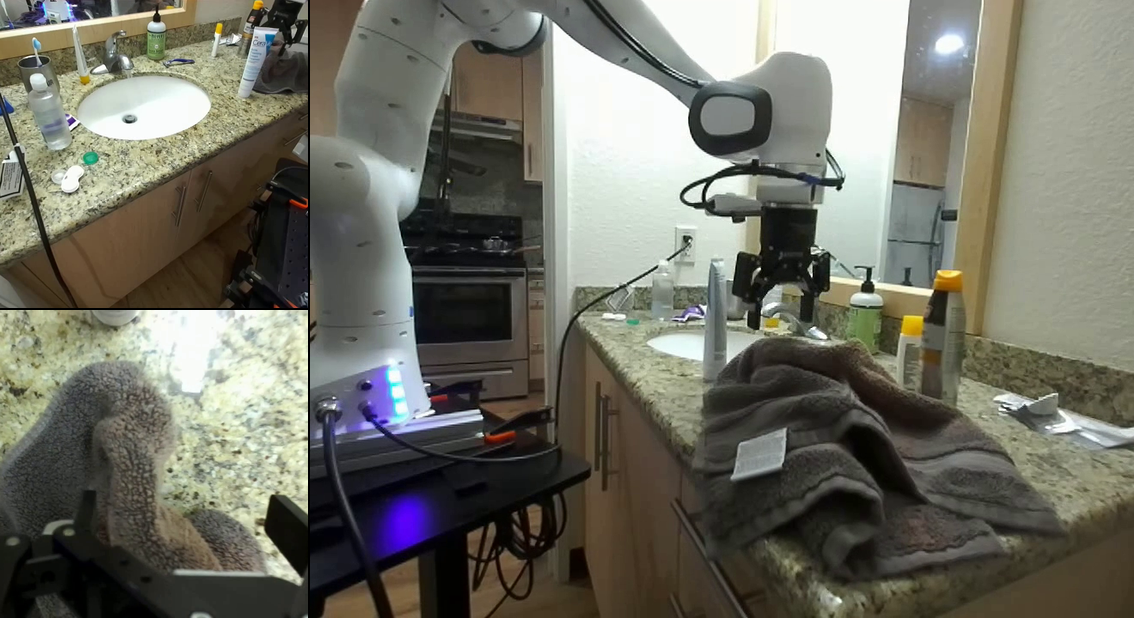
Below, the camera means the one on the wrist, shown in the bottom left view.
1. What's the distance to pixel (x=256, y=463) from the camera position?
Somewhere near 0.267 metres.
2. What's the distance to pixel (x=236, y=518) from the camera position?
Somewhere near 0.279 metres.
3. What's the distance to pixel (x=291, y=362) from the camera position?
Somewhere near 0.249 metres.
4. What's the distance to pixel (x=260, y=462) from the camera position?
Somewhere near 0.268 metres.
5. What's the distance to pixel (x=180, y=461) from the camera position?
Somewhere near 0.257 metres.
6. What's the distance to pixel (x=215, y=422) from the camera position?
Somewhere near 0.252 metres.
